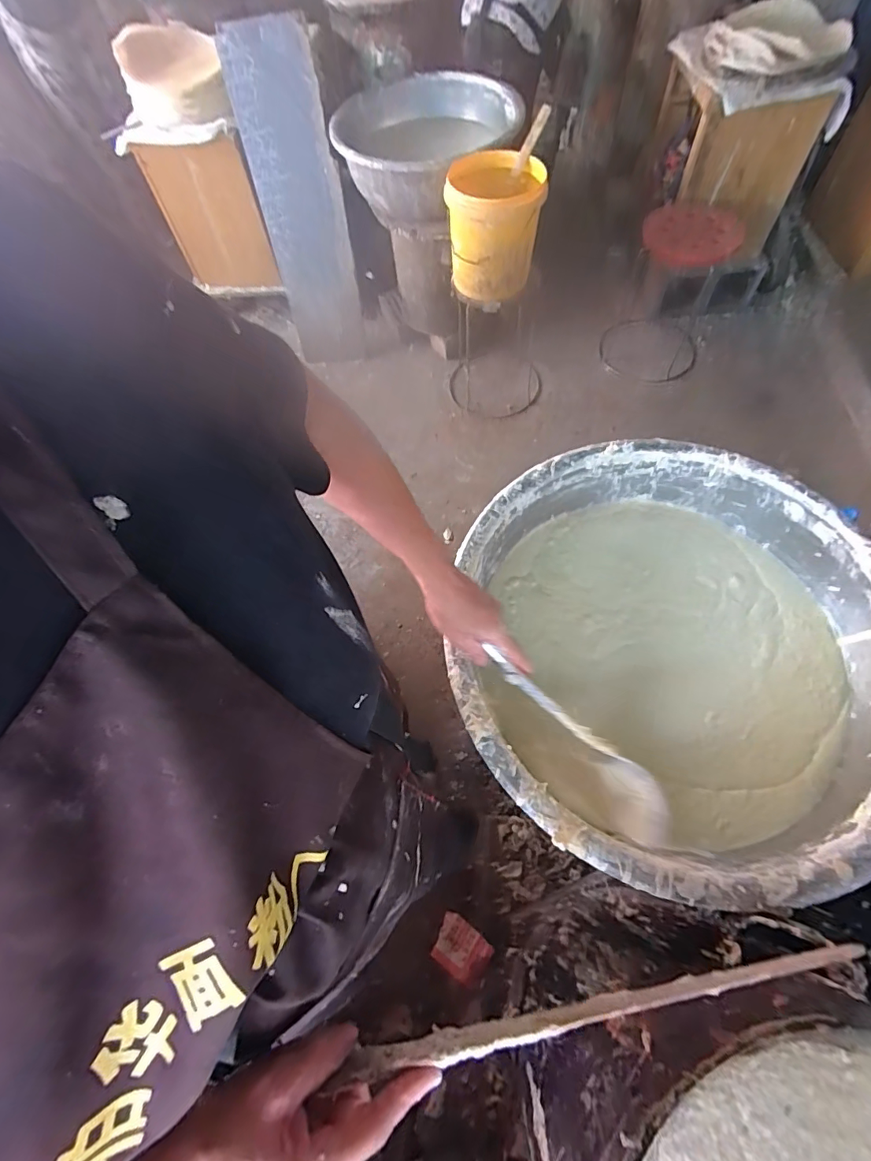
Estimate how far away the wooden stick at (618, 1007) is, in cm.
29.9
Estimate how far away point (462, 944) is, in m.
1.041
